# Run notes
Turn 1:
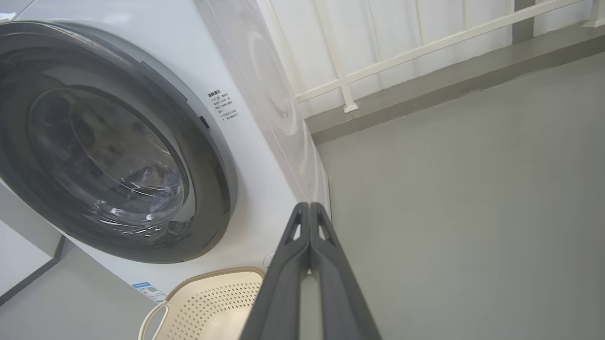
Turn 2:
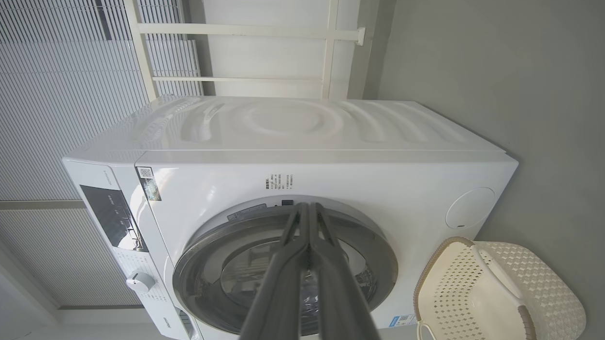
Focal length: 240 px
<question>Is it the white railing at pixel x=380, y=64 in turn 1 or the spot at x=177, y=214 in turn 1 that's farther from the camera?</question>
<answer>the white railing at pixel x=380, y=64 in turn 1</answer>
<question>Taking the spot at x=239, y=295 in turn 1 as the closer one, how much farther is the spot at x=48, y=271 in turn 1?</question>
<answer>around 76.7 cm</answer>
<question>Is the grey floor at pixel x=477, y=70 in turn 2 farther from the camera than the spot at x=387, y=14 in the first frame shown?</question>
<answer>no</answer>
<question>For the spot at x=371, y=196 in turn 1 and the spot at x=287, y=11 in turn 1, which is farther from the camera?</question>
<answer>the spot at x=287, y=11 in turn 1</answer>
